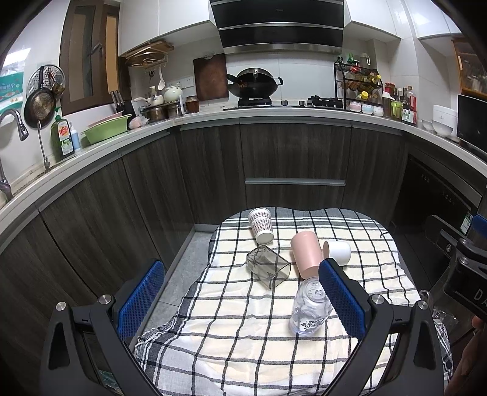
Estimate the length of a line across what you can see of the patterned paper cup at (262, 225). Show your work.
Actual size ≈ 6.0 cm
Opposite edges: (251, 228), (272, 224)
Apparent size = √((272 - 251)² + (228 - 224)²) = 21 px
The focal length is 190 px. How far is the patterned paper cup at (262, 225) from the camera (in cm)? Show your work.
Distance from the camera = focal length · actual size / apparent size = 190 · 6.0 / 21 = 54.3 cm
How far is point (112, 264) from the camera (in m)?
0.554
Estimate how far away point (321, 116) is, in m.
0.782
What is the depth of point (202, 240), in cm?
128.9
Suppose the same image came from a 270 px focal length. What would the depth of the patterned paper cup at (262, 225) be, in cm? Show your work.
Distance from the camera = focal length · actual size / apparent size = 270 · 6.0 / 21 = 77.1 cm
